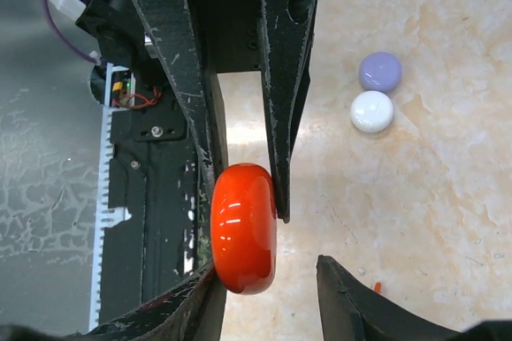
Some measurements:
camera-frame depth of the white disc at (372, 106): 39.1 centimeters
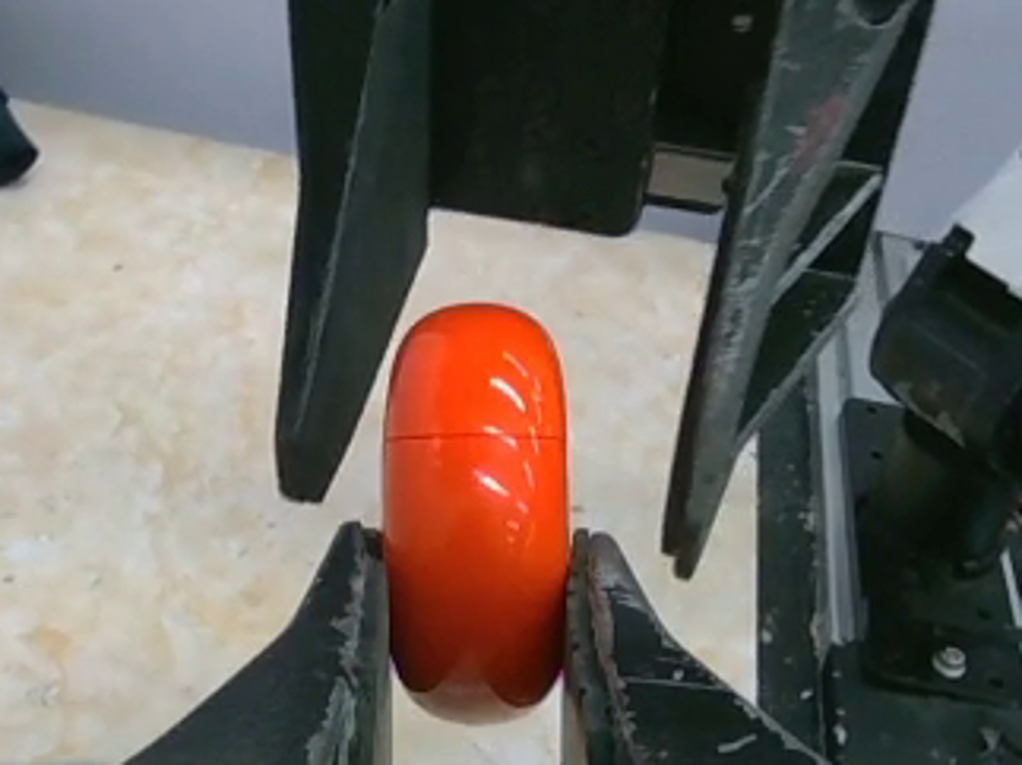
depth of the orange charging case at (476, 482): 12.4 centimeters
